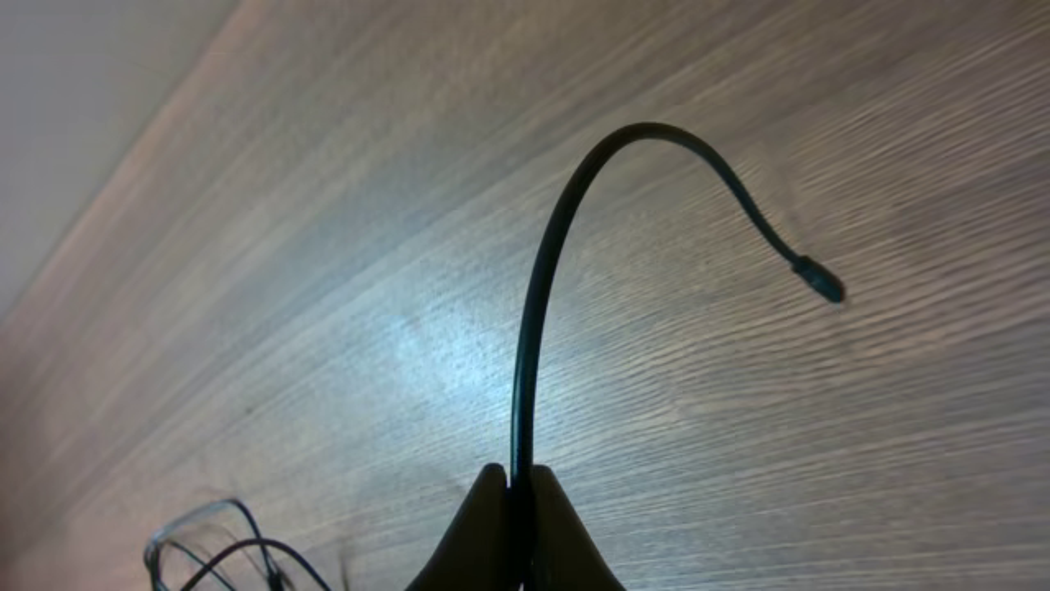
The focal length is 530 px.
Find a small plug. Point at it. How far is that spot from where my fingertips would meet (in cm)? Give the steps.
Where the fingertips would meet: pixel (518, 489), depth ≈ 9.5 cm
Small plug: pixel (814, 273), depth ≈ 21.3 cm
Forward = object depth − fingertip depth = 21.3 − 9.5 = 11.8 cm
Right of the fingertips ≈ 11.9 cm
Down from the fingertips ≈ -4.3 cm
Total distance = √(forward² + right² + down²) = √(11.8² + 11.9² + (-4.3)²) = 17.3 cm
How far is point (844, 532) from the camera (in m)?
0.212
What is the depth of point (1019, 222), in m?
0.181
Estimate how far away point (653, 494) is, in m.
0.251
